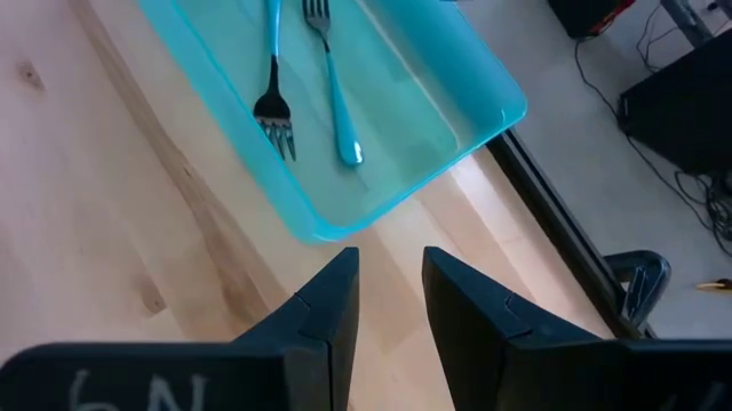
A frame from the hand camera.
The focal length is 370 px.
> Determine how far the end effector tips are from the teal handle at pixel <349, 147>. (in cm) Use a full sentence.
The teal handle at pixel <349, 147> is located 16.9 centimeters from the end effector's fingertips.
